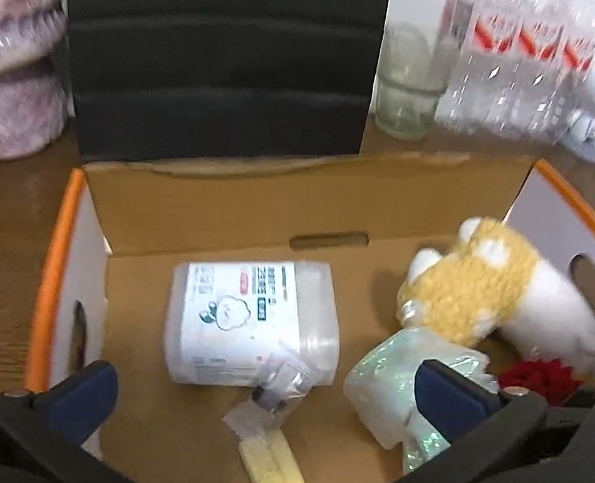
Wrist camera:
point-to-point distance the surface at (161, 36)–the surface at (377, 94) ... 0.244m.
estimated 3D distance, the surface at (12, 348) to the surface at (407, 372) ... 0.222m.
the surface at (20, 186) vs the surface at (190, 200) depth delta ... 0.065m.
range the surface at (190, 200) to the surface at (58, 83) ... 0.233m.
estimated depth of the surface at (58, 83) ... 0.394m.
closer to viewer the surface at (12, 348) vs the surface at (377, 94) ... The surface at (12, 348).
